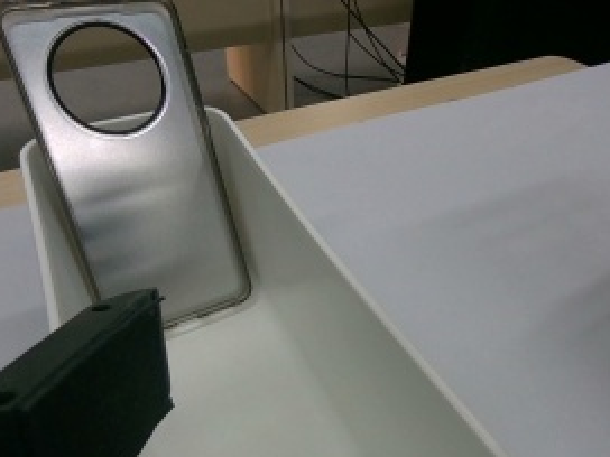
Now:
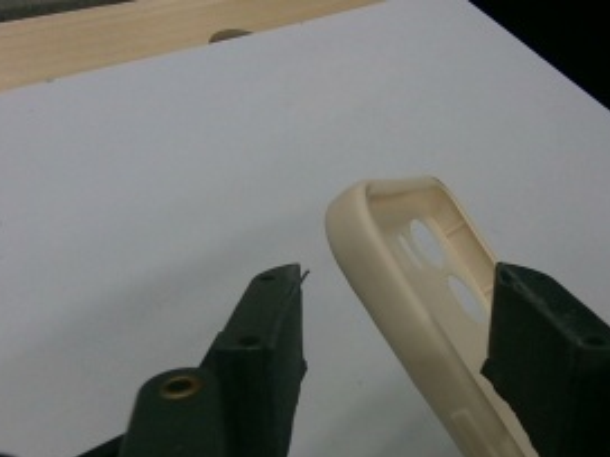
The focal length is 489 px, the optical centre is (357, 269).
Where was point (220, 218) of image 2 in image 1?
[486, 186]
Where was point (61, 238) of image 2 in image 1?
[390, 193]
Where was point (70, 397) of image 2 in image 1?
[419, 265]
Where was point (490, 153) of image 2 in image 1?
out of view
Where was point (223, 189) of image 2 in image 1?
[483, 173]
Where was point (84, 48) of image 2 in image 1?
[367, 112]
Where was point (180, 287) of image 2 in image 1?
[470, 219]
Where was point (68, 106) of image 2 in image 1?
[375, 133]
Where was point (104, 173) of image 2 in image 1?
[406, 164]
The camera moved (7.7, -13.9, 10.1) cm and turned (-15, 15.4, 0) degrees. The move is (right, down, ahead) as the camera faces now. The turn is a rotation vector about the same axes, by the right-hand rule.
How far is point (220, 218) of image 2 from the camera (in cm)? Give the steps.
Match in image 1: (486, 186)
Lens distortion: small
Without the rotation = (486, 186) rotated by (15, -15.4, 0) degrees = (356, 50)
Disparity in y = 50 - 218 = -168 px
Pixels from centre = 50 - 269 = -219 px
Depth = (focal length * move down - pixels from centre * move ahead) / disparity = (489 * (-13.9) - (-219) * 10.1) / (-168) = (-6797.1 - (-2211.9)) / (-168) = -4585.2 / (-168) = 27.3 cm
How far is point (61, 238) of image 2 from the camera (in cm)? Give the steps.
Match in image 1: (390, 193)
Lens distortion: small
Without the rotation = (390, 193) rotated by (15, -15.4, 0) degrees = (254, 49)
Disparity in x = 254 - 61 = 193 px
Pixels from centre = 254 - 357 = -103 px
Depth = (focal length * move right - pixels from centre * move ahead) / disparity = (489 * 7.7 - (-103) * 10.1) / 193 = (3765.3 - (-1040.3)) / 193 = 4805.6 / 193 = 24.9 cm
